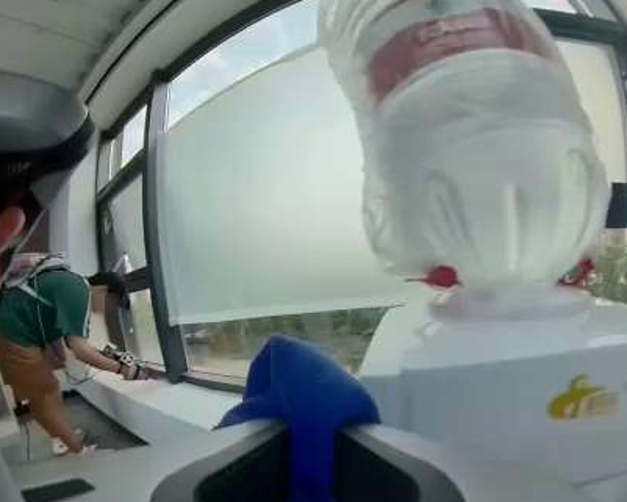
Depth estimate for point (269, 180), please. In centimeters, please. 105.2
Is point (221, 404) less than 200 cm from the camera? Yes.
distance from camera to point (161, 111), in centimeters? 143.4
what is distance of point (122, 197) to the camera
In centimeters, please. 165.8
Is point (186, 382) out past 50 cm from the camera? Yes.
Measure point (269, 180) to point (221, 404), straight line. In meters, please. 1.038
